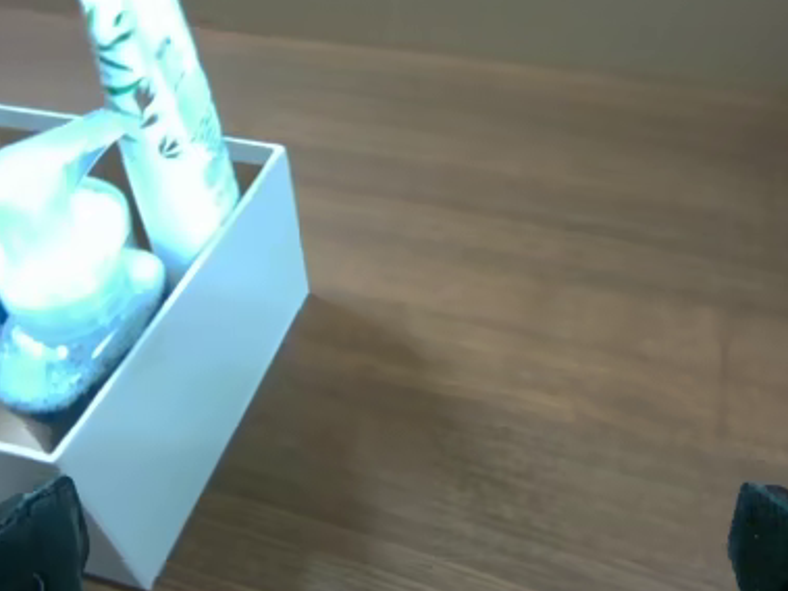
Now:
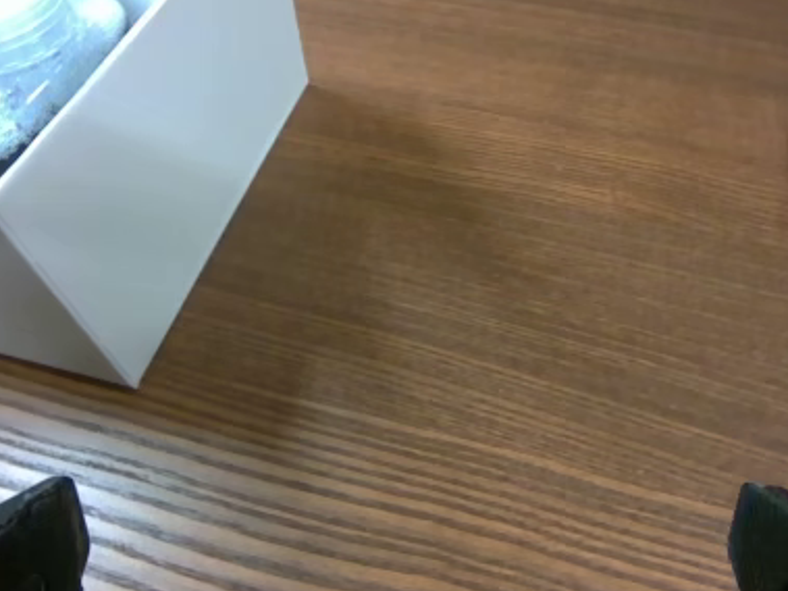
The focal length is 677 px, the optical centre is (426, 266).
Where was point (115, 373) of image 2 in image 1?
[132, 577]
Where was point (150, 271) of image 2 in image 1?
[171, 485]
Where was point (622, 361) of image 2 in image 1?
[581, 565]
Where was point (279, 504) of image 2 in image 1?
out of view
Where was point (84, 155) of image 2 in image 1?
[130, 402]
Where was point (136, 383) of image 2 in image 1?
[149, 586]
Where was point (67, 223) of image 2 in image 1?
[112, 460]
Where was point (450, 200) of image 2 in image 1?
[431, 408]
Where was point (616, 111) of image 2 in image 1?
[575, 322]
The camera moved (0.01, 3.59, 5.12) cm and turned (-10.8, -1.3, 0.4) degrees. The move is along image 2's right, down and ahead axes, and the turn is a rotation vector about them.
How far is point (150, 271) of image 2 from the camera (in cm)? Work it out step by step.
In image 1: (171, 485)
Lens distortion: small
Without the rotation = (171, 485) rotated by (10.8, 1.3, -0.4) degrees = (200, 351)
Disparity in y = 351 − 271 = 80 px
Pixels from centre = 351 − 266 = 85 px
Depth = (focal length × move down − pixels from centre × move ahead) / disparity = (677 × 3.59 − 85 × 5.12) / 80 = (2430.43 − 435.2) / 80 = 1995.23 / 80 = 24.9 cm
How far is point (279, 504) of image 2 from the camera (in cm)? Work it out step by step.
In image 1: out of view, so can't triangulate
Estimated depth ≈ 22.3 cm
